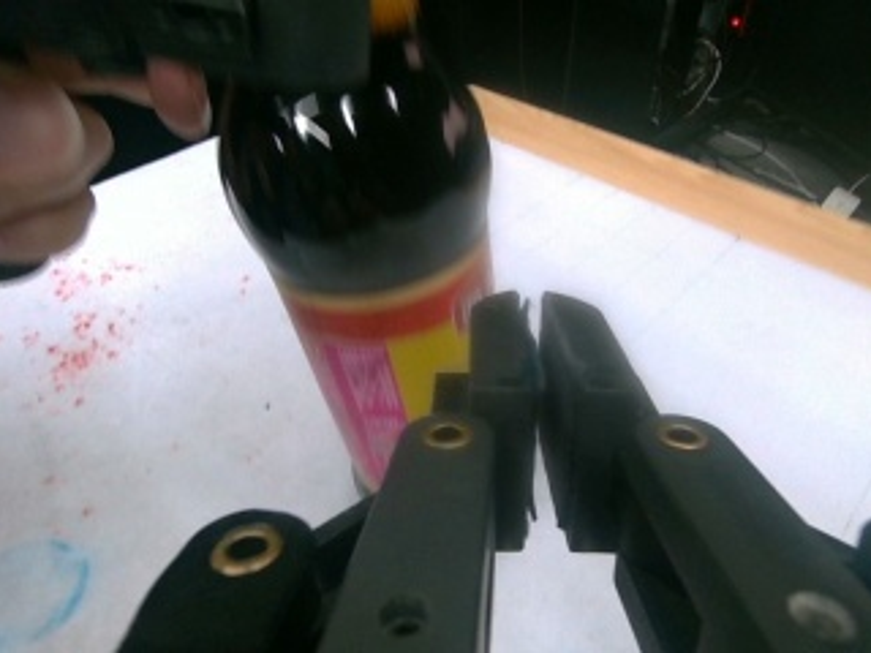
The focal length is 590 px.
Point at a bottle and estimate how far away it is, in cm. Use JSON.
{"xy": [355, 167], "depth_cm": 11.6}
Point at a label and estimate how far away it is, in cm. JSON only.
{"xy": [382, 338], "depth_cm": 14.4}
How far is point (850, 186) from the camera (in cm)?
158.8
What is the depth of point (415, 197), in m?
0.12
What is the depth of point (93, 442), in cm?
27.3
